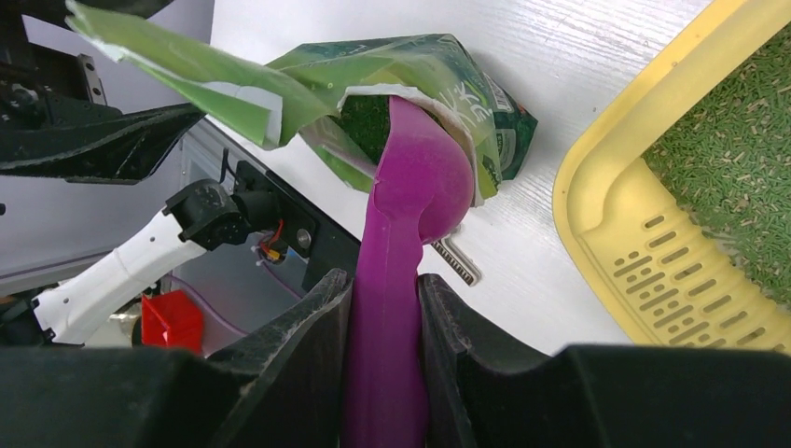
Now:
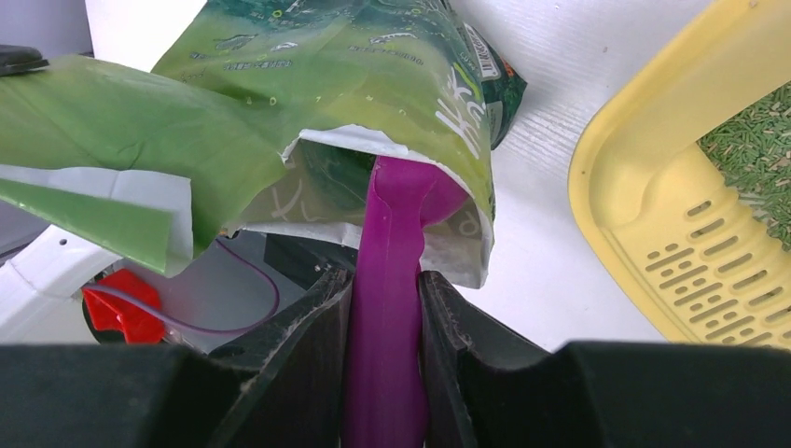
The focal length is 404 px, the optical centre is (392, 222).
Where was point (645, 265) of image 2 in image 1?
[612, 271]
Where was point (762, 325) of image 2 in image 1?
[716, 331]
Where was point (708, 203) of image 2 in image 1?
[661, 217]
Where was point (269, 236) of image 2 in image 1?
[310, 262]
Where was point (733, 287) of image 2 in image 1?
[688, 294]
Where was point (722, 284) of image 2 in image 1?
[678, 290]
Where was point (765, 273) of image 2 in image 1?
[714, 281]
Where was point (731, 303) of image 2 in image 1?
[688, 309]
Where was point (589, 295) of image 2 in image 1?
[587, 331]
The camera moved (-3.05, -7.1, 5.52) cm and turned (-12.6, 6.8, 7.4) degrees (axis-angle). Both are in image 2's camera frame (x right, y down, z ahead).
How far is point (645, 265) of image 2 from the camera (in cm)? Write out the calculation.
Match in image 1: (612, 271)
Lens distortion: small
With the camera's turn undone = (612, 271) rotated by (12.6, -6.8, -7.4) degrees = (553, 157)
Parallax in y = 157 − 265 = -108 px
Pixels from centre = 157 − 222 = -65 px
Depth = (focal length × move down − pixels from centre × move ahead) ÷ parallax = (404 × (-7.1) − (-65) × 5.52) ÷ (-108) = (-2868.4 − (-358.8)) ÷ (-108) = -2509.6 ÷ (-108) = 23.2 cm
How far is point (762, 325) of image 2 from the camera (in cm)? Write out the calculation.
Match in image 1: (716, 331)
Lens distortion: small
With the camera's turn undone = (716, 331) rotated by (12.6, -6.8, -7.4) degrees = (642, 200)
Parallax in y = 200 − 325 = -125 px
Pixels from centre = 200 − 222 = -22 px
Depth = (focal length × move down − pixels from centre × move ahead) ÷ parallax = (404 × (-7.1) − (-22) × 5.52) ÷ (-125) = (-2868.4 − (-121.44)) ÷ (-125) = -2746.96 ÷ (-125) = 22.0 cm
